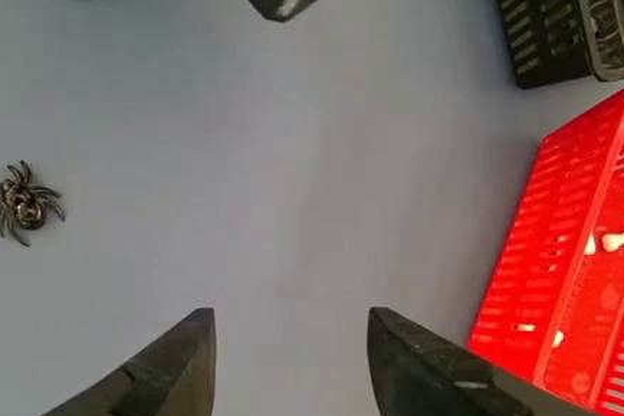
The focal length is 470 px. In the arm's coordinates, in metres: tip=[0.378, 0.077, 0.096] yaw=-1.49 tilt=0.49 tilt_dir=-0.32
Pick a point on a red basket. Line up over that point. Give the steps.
Red basket: pixel (603, 150)
Spot straight below the gripper: (226, 318)
Offset right in the picture ≈ 0.153 m
Offset up in the picture ≈ 0.073 m
Picture right, in the arm's axes = (cos(yaw), sin(yaw)) = (cos(-1.49), sin(-1.49)) = (0.081, -0.997)
Picture up, in the arm's axes = (-sin(yaw), cos(yaw)) = (0.997, 0.081)
Move = offset right · picture right + offset up · picture up = 0.153 · (0.081, -0.997) + 0.073 · (0.997, 0.081) = (0.085, -0.147) m
Goal = tip + move = (0.378, 0.077) + (0.085, -0.147) = (0.463, -0.070) m
Length of the move = √(0.085² + (-0.147)²) = 0.170 m
Already lined up (within 0.02 m)? 0.170 ≥ 0.02, so no
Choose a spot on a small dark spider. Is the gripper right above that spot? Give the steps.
Small dark spider: pixel (22, 199)
Spot straight below the gripper: (226, 318)
Offset right in the picture ≈ -0.085 m
Offset up in the picture ≈ 0.049 m
Picture right, in the arm's axes = (cos(yaw), sin(yaw)) = (cos(-1.49), sin(-1.49)) = (0.081, -0.997)
Picture up, in the arm's axes = (-sin(yaw), cos(yaw)) = (0.997, 0.081)
Move = offset right · picture right + offset up · picture up = -0.085 · (0.081, -0.997) + 0.049 · (0.997, 0.081) = (0.042, 0.089) m
Goal = tip + move = (0.378, 0.077) + (0.042, 0.089) = (0.420, 0.166) m
Length of the move = √(0.042² + 0.089²) = 0.098 m
Lined up (within 0.02 m)? 0.098 ≥ 0.02, so no
